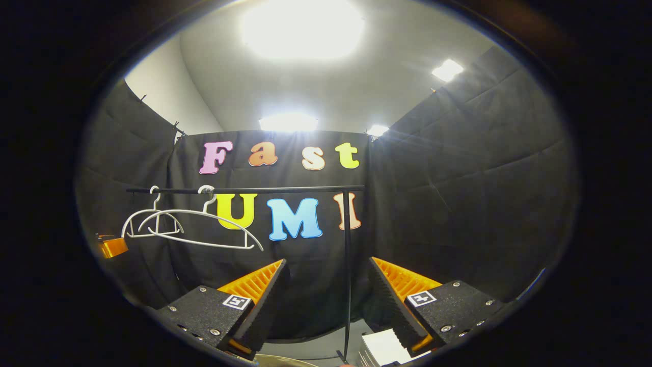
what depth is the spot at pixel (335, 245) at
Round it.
39 inches
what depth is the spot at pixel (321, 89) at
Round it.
80 inches
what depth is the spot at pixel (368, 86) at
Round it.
78 inches
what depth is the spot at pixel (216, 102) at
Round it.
69 inches
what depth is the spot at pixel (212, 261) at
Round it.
30 inches
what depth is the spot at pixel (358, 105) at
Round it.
97 inches
